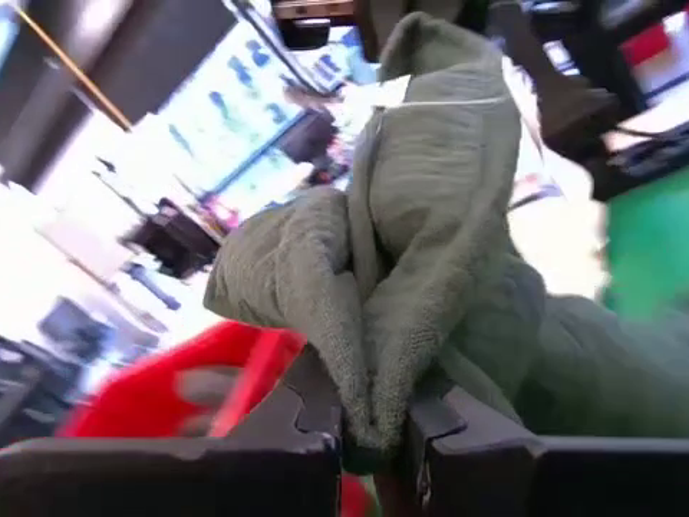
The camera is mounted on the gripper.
> distance from camera to pixel [50, 52] (metres)? Number only.
3.06
> Let me know the depth of pixel [35, 55]. (Unit: metres) Number only.
3.07
> For this image, determine the depth of pixel [161, 65]. (Unit: metres) Number only.
3.13
> Depth reading at pixel [45, 118] (metres)? Number only.
3.21
> What distance is there between pixel [119, 223] and pixel [160, 30] (metres)? Number only.
1.36
> How far does the camera sit from pixel [160, 30] (metres)? Number only.
3.04
> please estimate depth for pixel [204, 76]
(Unit: metres) Number only.
3.14
